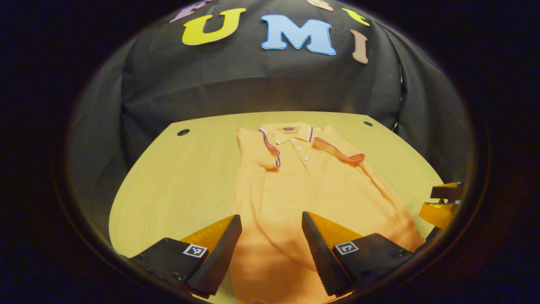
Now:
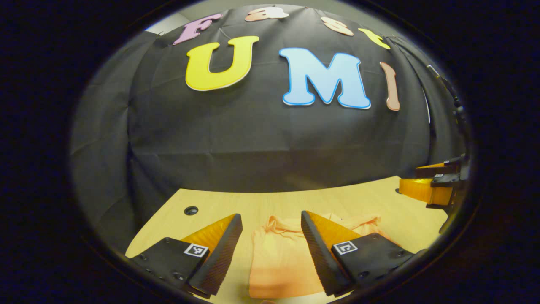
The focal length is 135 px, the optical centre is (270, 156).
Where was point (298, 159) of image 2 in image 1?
[273, 87]
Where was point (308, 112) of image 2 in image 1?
[281, 53]
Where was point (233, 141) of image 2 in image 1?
[220, 75]
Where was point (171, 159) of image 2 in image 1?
[166, 100]
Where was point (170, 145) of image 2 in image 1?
[165, 88]
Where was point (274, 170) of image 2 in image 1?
[254, 96]
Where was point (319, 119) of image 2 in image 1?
[290, 58]
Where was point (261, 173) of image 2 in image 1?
[243, 98]
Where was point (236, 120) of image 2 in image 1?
[223, 60]
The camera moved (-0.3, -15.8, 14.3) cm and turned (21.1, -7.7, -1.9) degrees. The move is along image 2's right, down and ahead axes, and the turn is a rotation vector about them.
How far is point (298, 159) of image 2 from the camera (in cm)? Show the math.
In image 1: (273, 87)
Lens distortion: too large to triangulate
Depth ≈ 50.5 cm
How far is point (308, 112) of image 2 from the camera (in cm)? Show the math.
In image 1: (281, 53)
Lens distortion: too large to triangulate
Depth ≈ 45.0 cm
